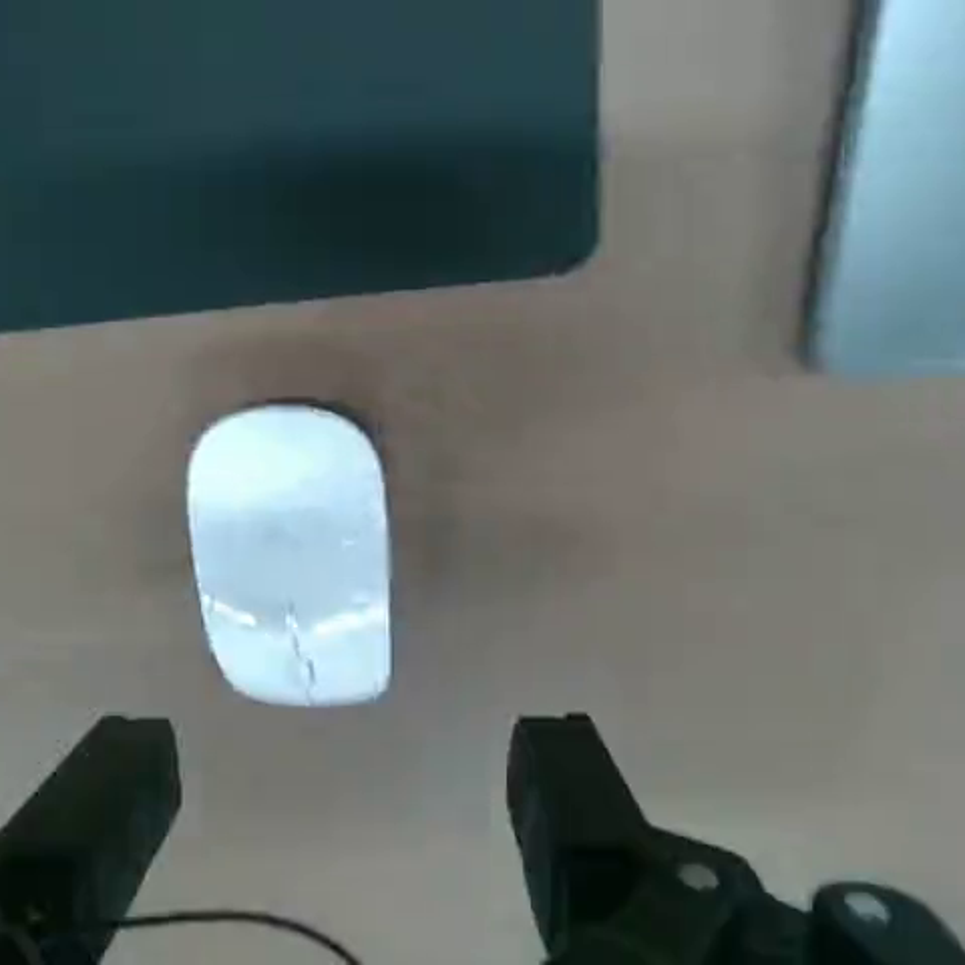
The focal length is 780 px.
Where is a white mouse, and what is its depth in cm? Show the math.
Position in the image: (292, 555)
Opposite edges: (191, 560), (388, 551)
Span in the image = √((388 - 191)² + (560 - 551)²) = 197 px
True span ≈ 5.7 cm
Depth = focal length · true span / span in the image = 780 · 5.7 / 197 = 22.6 cm
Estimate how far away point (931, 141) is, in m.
0.17
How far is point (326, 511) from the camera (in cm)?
21.5
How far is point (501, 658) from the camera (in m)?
0.26
